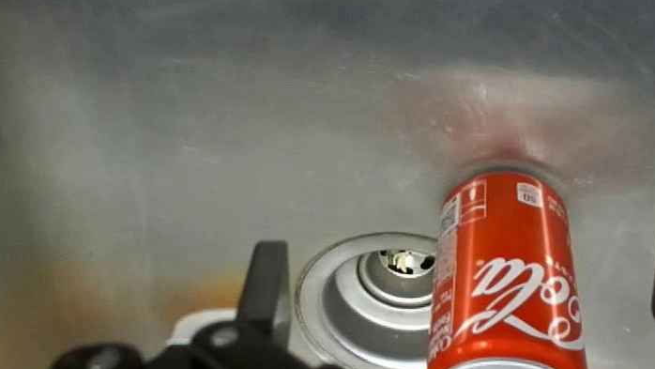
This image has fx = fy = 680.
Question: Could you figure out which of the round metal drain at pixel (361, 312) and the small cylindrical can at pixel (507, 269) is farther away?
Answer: The round metal drain

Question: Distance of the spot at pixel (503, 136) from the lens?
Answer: 29.1 cm

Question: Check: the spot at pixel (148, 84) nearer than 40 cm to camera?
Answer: Yes

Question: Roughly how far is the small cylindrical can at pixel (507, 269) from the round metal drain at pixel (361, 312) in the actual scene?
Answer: 17.0 cm

